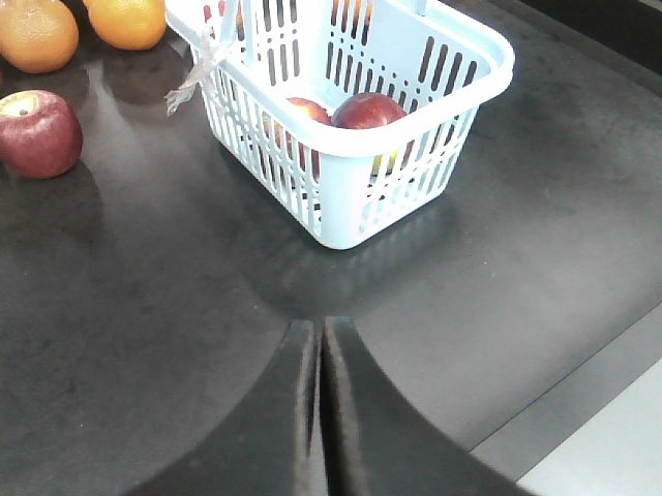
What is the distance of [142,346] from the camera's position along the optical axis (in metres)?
0.387

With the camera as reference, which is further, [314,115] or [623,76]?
[623,76]

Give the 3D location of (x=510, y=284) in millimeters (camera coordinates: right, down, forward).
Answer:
(165, 50, 432)

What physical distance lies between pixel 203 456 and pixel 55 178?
50.7 cm

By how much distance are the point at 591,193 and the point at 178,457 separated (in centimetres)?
44.1

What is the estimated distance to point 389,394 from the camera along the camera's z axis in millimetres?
84

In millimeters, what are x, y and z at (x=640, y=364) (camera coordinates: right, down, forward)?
(242, 103, 379)

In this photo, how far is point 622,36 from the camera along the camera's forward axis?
67.9 centimetres

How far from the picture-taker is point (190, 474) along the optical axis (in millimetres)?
60

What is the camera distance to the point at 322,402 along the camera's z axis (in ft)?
0.364

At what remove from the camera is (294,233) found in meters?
0.465

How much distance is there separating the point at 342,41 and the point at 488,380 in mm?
369

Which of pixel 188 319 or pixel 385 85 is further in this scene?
pixel 385 85

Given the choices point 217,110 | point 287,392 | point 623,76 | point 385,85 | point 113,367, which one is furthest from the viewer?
point 623,76

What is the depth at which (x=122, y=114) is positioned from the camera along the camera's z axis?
576 millimetres

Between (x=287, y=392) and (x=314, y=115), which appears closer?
(x=287, y=392)

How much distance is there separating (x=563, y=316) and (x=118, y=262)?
14.63 inches

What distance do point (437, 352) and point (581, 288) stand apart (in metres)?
0.145

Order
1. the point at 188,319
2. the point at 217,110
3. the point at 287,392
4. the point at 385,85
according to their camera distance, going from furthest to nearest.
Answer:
the point at 385,85 > the point at 217,110 > the point at 188,319 > the point at 287,392

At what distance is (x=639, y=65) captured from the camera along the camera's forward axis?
2.189 ft

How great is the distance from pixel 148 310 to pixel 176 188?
14.0cm

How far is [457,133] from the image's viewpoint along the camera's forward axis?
41.6 centimetres

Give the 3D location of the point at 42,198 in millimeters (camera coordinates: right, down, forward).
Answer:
(-257, -26, 487)
